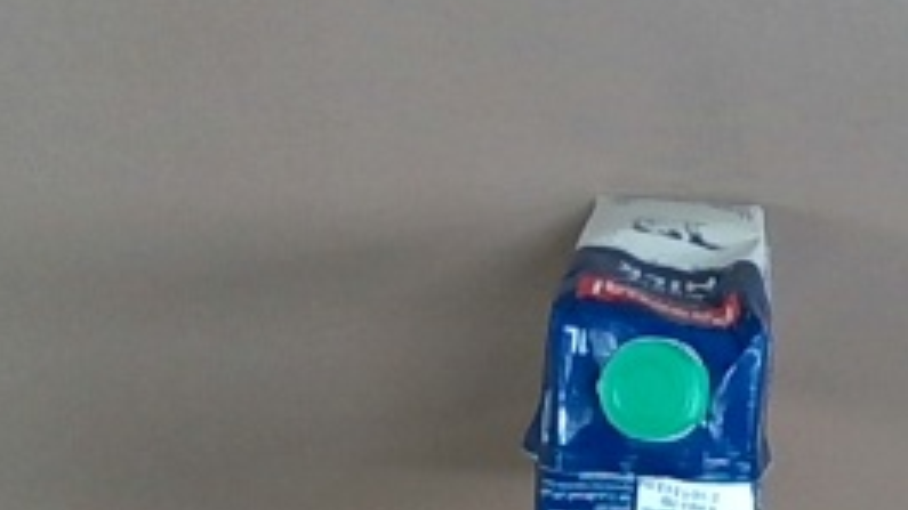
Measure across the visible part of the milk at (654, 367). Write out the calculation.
Physical size: about 7.0 cm
Endpoints: (545, 359), (767, 376)
Size in the image = sqrt((767 - 545)^2 + (376 - 359)^2) = 223 px
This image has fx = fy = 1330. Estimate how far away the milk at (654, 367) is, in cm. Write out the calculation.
Depth = focal length * physical size / size in the image = 1330 * 7.0 / 223 = 41.7 cm
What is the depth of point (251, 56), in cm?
59.3
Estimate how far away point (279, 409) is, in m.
0.628
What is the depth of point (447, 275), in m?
0.612
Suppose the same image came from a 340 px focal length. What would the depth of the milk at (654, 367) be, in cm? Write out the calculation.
Depth = focal length * physical size / size in the image = 340 * 7.0 / 223 = 10.7 cm
